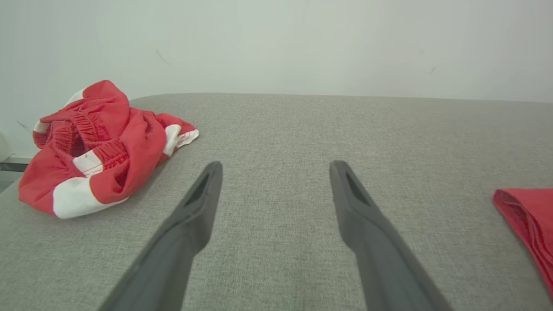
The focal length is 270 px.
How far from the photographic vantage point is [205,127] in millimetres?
338

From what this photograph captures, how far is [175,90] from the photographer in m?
0.63

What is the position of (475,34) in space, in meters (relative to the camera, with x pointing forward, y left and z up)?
(0.515, -0.383, 0.233)

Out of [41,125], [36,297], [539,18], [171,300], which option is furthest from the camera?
[539,18]

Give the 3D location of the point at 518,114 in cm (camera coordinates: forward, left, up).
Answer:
(34.8, -31.8, 5.4)

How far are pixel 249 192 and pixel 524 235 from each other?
207 mm

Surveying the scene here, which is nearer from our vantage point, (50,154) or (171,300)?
(171,300)

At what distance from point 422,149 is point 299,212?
156 mm

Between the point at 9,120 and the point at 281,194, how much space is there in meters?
0.91

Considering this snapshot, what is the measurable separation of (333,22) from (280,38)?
107mm

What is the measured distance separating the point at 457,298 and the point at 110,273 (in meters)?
0.23

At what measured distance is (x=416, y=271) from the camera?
0.206ft

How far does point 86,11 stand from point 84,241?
0.57 metres

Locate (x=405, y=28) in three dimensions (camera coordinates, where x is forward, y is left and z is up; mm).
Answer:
(523, -249, 245)

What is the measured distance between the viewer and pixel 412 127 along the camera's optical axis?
31.9cm

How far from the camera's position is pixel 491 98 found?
572mm

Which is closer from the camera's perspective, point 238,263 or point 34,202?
point 238,263

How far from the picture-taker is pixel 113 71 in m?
0.62

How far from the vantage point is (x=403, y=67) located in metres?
0.56

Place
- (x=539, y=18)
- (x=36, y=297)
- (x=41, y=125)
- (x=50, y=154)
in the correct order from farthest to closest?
(x=539, y=18)
(x=41, y=125)
(x=50, y=154)
(x=36, y=297)

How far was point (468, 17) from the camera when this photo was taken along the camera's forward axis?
1.647 feet

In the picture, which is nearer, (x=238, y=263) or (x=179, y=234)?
(x=179, y=234)

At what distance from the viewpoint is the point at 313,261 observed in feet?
0.60
